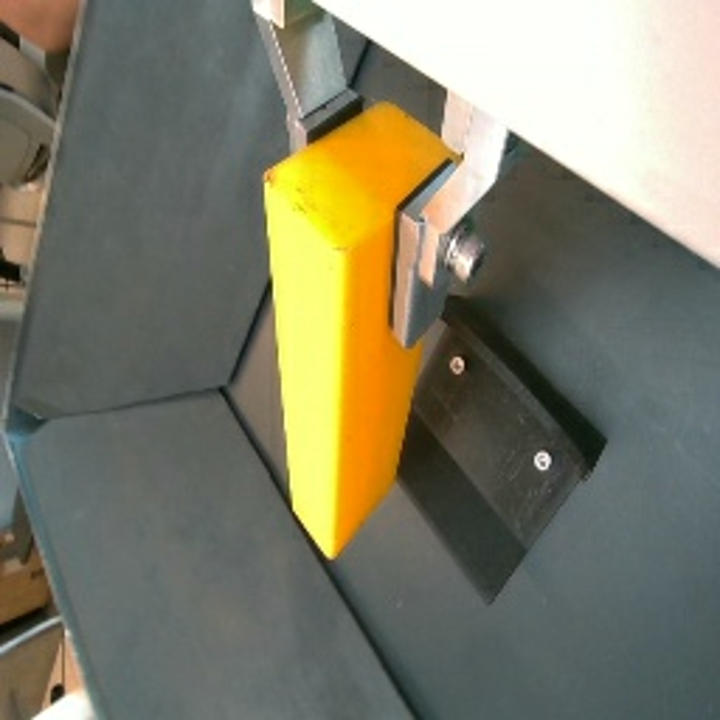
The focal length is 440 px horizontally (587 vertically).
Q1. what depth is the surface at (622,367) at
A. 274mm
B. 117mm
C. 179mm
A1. A

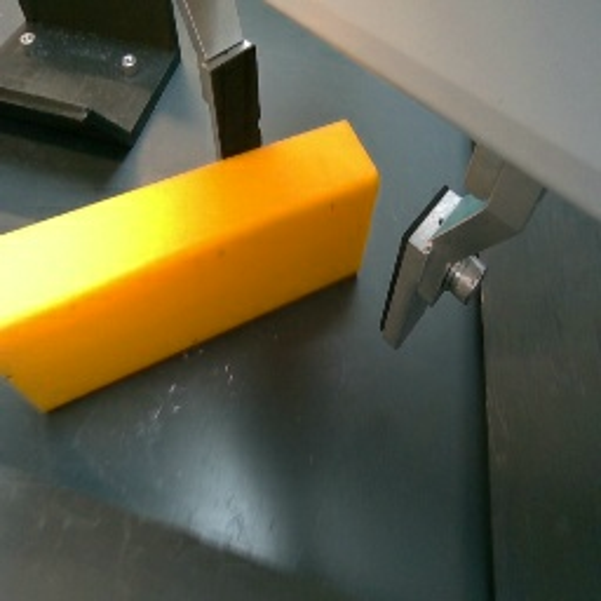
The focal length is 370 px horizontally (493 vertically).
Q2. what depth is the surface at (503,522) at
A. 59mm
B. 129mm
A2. B

